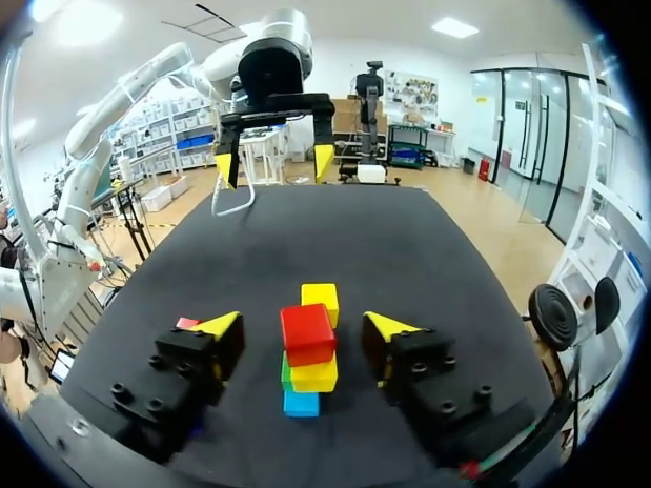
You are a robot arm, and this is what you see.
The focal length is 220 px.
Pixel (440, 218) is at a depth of 48.7 cm.
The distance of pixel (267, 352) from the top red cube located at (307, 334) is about 13.6 cm.
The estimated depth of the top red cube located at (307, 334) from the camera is 12.2 cm.
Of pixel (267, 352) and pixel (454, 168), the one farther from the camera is pixel (454, 168).
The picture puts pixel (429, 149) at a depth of 384.5 cm.
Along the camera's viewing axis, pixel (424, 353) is 6.7 cm out.
